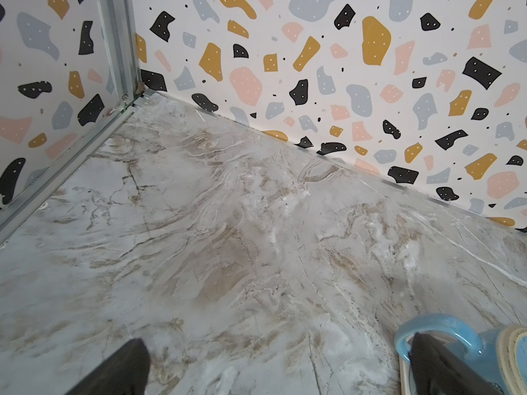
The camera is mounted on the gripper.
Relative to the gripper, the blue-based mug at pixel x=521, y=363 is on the right.
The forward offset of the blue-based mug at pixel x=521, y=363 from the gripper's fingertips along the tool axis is 7 centimeters.
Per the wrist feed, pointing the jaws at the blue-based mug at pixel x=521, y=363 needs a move down.
